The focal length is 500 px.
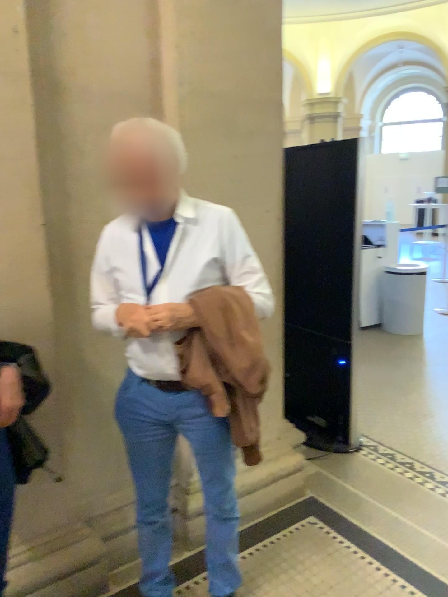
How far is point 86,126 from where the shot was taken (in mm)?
1840

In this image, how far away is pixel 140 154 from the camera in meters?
1.40

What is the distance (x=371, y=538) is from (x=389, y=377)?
6.81 ft

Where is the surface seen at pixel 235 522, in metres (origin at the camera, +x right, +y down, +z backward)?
(0.04, 0.92, -2.03)

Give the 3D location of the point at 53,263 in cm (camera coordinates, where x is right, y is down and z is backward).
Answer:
(-64, -12, -185)

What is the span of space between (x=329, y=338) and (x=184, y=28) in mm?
1879

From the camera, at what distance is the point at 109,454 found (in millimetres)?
2141

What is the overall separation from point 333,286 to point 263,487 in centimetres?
121

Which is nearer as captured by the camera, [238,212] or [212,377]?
[212,377]

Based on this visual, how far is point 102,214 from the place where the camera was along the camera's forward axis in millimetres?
1948

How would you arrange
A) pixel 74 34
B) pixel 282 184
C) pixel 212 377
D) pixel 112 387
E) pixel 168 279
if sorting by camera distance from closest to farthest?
pixel 212 377
pixel 168 279
pixel 74 34
pixel 112 387
pixel 282 184

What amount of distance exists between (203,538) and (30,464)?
3.02ft

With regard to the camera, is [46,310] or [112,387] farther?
[112,387]

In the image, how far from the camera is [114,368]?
6.84ft

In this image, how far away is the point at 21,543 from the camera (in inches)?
71.1

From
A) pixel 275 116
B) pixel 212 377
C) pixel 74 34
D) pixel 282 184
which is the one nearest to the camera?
pixel 212 377

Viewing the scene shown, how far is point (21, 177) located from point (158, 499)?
1193 mm

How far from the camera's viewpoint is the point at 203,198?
81.5 inches

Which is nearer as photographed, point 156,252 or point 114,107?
point 156,252

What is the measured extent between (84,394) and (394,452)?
1918 millimetres

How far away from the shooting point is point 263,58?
2.15 meters

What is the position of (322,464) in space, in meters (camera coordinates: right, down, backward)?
(0.56, 0.97, -2.86)

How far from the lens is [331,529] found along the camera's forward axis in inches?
91.0
